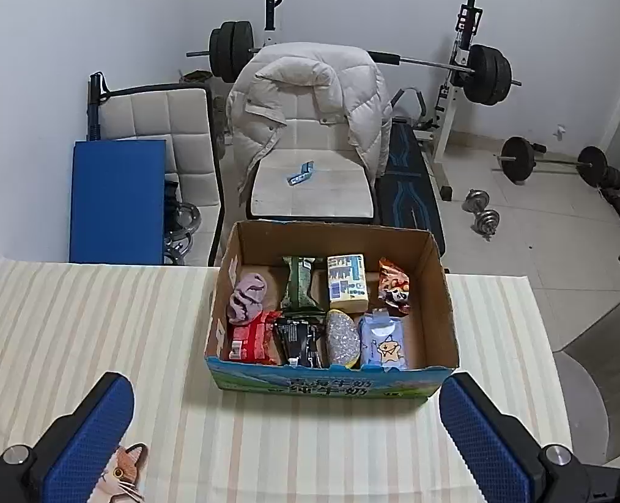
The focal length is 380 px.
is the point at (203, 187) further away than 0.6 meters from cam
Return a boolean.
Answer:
true
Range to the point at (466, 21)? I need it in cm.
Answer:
151.5 centimeters
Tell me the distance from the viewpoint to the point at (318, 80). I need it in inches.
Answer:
50.1 inches
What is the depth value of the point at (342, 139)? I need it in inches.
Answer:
56.2 inches
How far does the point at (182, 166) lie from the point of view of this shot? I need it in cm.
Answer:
115.4 centimeters
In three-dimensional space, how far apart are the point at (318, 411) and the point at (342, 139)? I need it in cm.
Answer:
113.2 centimeters
